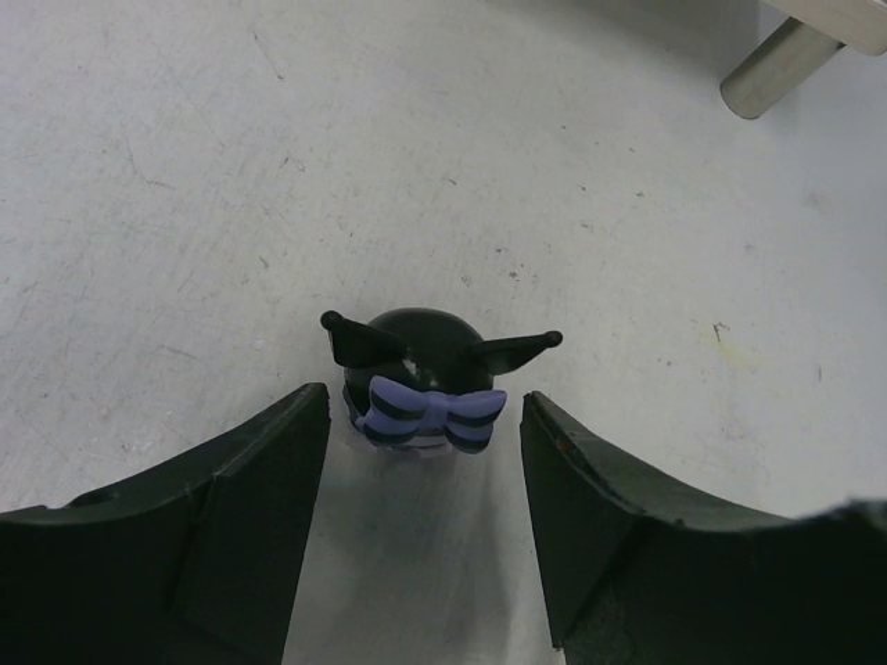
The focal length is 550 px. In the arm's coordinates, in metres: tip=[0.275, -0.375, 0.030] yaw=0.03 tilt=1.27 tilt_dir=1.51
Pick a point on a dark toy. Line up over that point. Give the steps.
Dark toy: at (413, 371)
Going straight down, the gripper lands at: (422, 401)
Gap right in the picture ≈ -0.009 m
Gap up in the picture ≈ -0.002 m
Picture right, in the arm's axes = (cos(yaw), sin(yaw)) = (cos(0.03), sin(0.03)) = (1.000, 0.030)
Picture up, in the arm's axes = (-sin(yaw), cos(yaw)) = (-0.030, 1.000)
Move = gap right · picture right + gap up · picture up = -0.009 · (1.000, 0.030) + (-0.002) · (-0.030, 1.000) = (-0.009, -0.002) m
Target = tip + move = (0.275, -0.375) + (-0.009, -0.002) = (0.266, -0.377) m
Length of the move = √((-0.009)² + (-0.002)²) = 0.009 m
Lined up before the move (within 0.02 m)? 0.009 < 0.02, so yes
